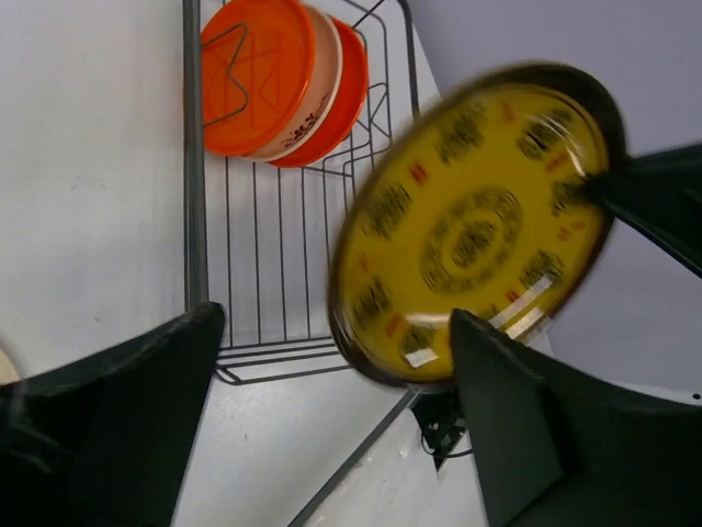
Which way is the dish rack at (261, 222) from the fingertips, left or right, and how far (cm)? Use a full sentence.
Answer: The lateral shift required before the jaws line up with the dish rack at (261, 222) is 8.9 centimeters to the left.
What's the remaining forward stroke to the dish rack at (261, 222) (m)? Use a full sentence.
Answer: The along-axis distance from the fingertips to the dish rack at (261, 222) works out to 0.234 meters.
